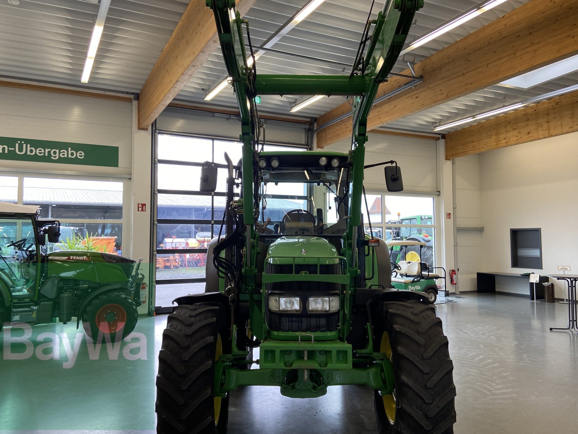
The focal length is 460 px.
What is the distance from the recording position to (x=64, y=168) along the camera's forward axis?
991 centimetres

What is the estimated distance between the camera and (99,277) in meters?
7.52

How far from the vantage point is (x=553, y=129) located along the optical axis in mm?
11297

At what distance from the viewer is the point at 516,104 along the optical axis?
35.3 ft

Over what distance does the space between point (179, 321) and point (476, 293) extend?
13783 millimetres

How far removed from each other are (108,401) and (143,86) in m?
7.39

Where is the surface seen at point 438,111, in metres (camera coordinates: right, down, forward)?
(4.07, -2.88, 12.33)

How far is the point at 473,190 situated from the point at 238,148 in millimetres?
8616

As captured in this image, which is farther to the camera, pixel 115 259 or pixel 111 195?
pixel 111 195

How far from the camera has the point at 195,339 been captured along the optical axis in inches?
121

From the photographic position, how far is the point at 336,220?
4.53m

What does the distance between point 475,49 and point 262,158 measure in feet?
18.6

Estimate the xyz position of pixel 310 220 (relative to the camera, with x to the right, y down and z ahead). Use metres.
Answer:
(0.21, 0.04, 4.54)

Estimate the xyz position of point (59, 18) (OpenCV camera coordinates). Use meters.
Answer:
(-3.62, -3.14, 7.20)

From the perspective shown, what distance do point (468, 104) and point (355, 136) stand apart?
9.40 m

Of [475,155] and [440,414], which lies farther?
[475,155]

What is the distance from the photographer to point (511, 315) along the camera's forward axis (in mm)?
10286

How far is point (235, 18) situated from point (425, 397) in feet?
9.61

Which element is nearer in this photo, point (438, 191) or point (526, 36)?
point (526, 36)

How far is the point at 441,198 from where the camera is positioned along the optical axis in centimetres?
1483

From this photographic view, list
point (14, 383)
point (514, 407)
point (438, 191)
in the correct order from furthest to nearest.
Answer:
point (438, 191) > point (14, 383) > point (514, 407)

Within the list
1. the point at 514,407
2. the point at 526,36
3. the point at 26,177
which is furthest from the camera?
the point at 26,177

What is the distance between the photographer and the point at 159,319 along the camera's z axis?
9.75m
